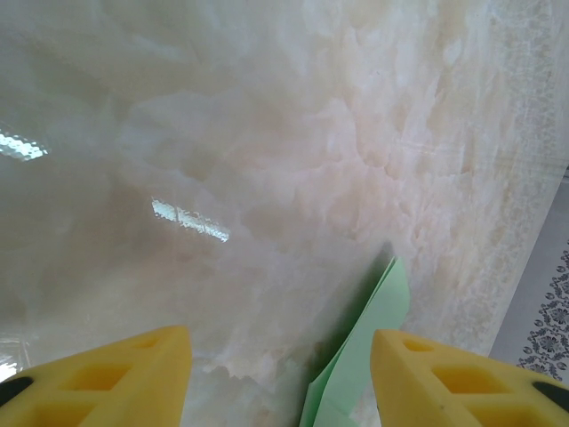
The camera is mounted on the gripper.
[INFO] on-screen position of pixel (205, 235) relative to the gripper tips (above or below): Above.
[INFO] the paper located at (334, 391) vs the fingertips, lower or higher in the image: Lower.
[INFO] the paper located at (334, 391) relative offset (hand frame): 0.037 meters to the right, 0.139 meters down and 0.091 meters forward.
